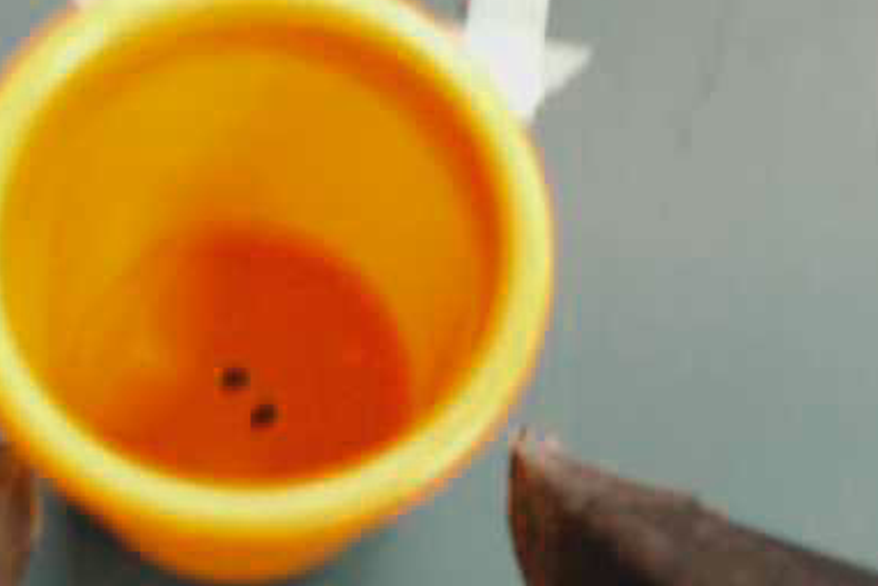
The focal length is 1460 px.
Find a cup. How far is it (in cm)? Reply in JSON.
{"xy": [249, 221], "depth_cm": 19.0}
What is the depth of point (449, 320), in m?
0.17
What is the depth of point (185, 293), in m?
0.19
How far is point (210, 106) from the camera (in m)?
0.17
